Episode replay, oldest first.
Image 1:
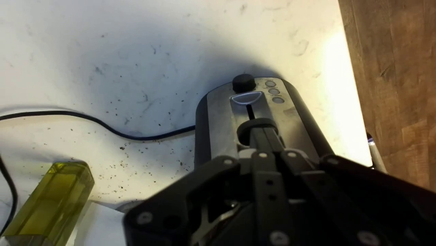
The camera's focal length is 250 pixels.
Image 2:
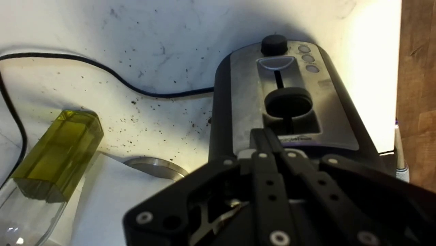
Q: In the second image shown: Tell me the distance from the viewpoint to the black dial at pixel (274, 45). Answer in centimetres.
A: 26.6 cm
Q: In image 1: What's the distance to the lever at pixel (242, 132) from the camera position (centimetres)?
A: 22.2 cm
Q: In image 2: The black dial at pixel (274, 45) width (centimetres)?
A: 2.7 cm
